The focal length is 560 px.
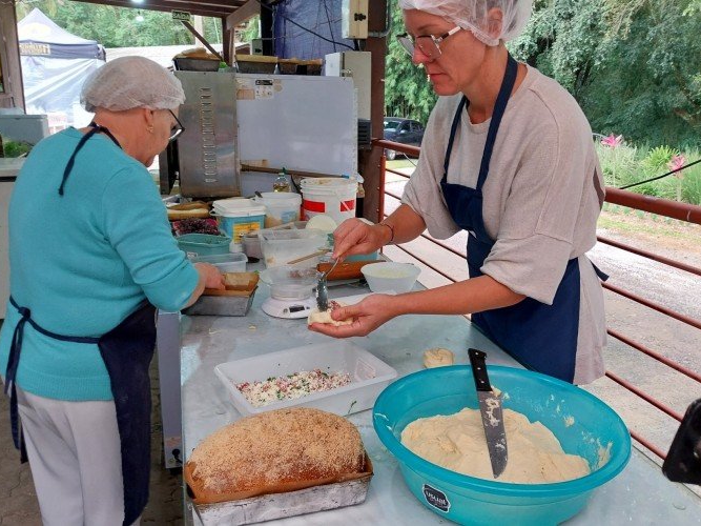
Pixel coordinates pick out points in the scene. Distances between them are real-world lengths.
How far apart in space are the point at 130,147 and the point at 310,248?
0.94 meters

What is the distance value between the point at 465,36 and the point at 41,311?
4.78 feet

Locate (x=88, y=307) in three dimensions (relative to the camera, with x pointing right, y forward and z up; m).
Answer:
(-0.78, 1.69, -0.13)

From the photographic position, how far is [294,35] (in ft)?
29.2

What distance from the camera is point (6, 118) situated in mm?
7100

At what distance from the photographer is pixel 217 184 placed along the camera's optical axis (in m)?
3.77

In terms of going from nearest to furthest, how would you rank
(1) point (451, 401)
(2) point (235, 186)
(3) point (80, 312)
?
(1) point (451, 401), (3) point (80, 312), (2) point (235, 186)

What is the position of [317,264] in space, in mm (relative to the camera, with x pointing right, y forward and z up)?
(-137, 2368, -6)

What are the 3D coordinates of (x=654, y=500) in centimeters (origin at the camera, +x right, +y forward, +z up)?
(61, 114, -48)

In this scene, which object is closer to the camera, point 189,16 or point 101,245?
point 101,245

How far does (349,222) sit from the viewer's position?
6.82 ft

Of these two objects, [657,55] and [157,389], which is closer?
[157,389]

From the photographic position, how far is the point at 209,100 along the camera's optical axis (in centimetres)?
363

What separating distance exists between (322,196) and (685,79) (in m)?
13.9

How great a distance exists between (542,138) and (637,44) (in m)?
14.8

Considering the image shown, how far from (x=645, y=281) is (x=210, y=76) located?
22.5 ft

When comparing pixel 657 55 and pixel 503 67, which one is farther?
pixel 657 55

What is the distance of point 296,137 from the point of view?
391 cm

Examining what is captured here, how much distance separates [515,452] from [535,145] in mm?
765

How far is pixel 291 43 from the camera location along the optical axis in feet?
29.8

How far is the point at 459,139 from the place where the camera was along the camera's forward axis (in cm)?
178

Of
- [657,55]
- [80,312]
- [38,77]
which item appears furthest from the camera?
[38,77]

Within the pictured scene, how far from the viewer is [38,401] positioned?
68.6 inches
